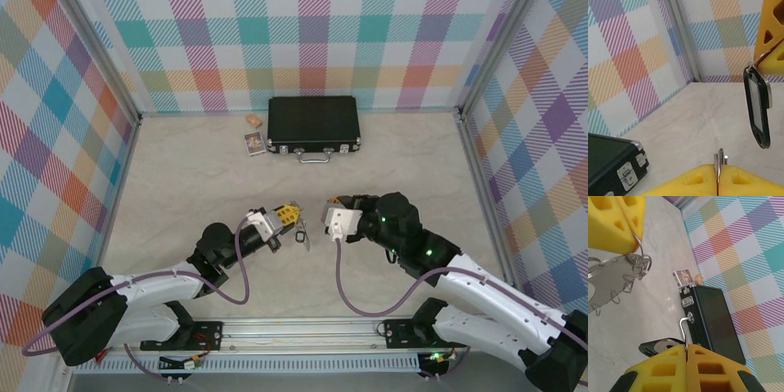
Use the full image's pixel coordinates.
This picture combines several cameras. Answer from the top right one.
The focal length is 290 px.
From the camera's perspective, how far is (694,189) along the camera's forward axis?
7.7cm

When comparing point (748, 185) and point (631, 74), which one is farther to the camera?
point (631, 74)

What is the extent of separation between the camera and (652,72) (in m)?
0.83

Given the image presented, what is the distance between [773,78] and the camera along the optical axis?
735 millimetres

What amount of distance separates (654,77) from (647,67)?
0.04 m

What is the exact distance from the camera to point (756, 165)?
1.492 ft

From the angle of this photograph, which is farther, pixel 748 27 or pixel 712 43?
pixel 712 43

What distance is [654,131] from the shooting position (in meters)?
0.67

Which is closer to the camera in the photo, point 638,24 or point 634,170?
point 634,170

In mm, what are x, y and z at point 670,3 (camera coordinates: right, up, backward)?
(-46, 279, -846)

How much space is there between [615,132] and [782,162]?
43.5 centimetres

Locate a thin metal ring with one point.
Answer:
(718,162)

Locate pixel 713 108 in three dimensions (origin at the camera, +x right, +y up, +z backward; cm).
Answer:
(6.5, -2.4, -68.0)

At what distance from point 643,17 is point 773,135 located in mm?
488

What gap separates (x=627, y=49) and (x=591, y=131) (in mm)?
222

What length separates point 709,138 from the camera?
1.864 ft

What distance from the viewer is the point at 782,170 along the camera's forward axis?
1.395 feet

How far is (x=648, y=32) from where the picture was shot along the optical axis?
2.670 ft
